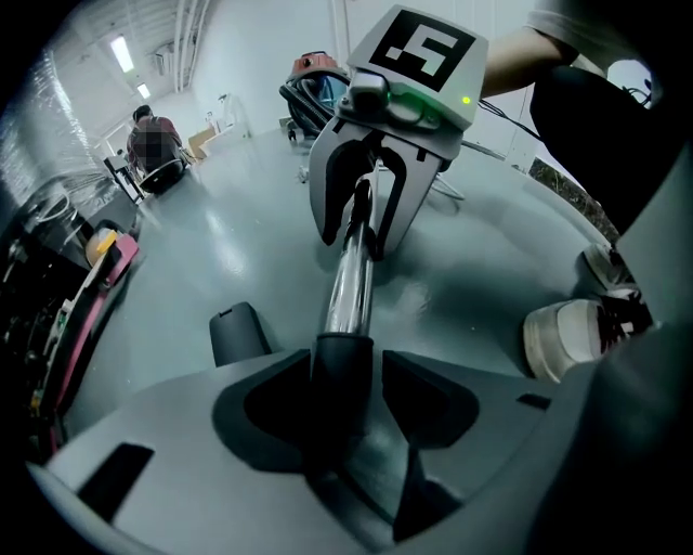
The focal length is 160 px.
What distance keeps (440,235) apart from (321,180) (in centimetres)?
17.8

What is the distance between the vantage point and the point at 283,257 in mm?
204

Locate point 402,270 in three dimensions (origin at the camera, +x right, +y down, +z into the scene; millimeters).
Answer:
(63, -4, 180)

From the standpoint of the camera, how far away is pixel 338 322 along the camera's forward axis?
10.5cm

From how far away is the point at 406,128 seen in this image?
97mm

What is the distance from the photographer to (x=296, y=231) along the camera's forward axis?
0.764 feet

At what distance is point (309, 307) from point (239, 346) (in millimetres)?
73

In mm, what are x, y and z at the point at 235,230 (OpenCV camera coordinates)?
(-197, -77, 252)

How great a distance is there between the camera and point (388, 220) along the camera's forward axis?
0.412ft

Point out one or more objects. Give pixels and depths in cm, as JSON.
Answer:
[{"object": "nozzle", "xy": [239, 331], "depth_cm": 11.7}]

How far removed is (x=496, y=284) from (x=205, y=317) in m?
0.36

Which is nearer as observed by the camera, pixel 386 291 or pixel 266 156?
pixel 386 291

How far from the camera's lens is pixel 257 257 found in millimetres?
208

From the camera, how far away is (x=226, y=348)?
4.28 inches

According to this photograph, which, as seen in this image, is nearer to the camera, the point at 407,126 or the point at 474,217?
the point at 407,126

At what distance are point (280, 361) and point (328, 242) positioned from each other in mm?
103

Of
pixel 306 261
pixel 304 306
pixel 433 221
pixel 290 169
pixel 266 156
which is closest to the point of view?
pixel 304 306

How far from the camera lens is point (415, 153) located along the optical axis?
0.10 m
